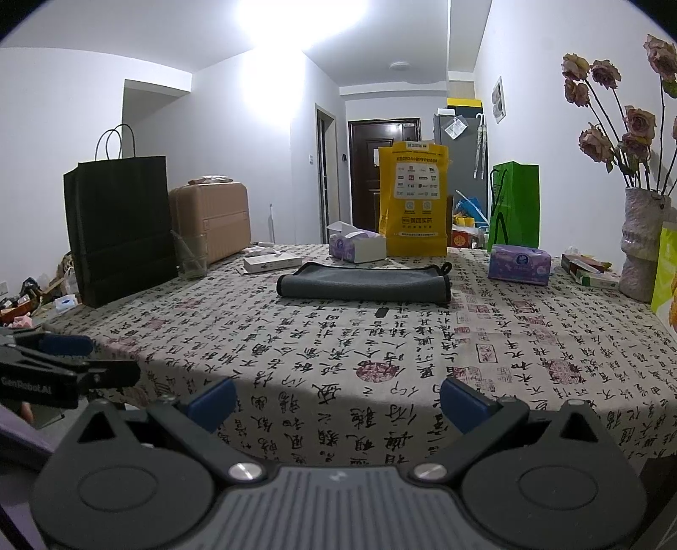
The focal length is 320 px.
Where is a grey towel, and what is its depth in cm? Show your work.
Location: (318, 281)
Edge pixels: (277, 282), (449, 282)
Size in the image = 449 - 277 = 172 px
Physical size ≈ 28.6 cm
Distance from the camera = focal length * physical size / size in the image = 320 * 28.6 / 172 = 53.2 cm
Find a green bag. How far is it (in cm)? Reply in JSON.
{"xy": [516, 203], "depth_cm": 66.1}
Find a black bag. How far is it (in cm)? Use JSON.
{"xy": [118, 220], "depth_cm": 55.0}
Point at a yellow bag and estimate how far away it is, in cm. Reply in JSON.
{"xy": [412, 169], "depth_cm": 71.1}
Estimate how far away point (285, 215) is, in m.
3.142
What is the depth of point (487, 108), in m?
2.424
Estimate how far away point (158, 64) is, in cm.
227.5
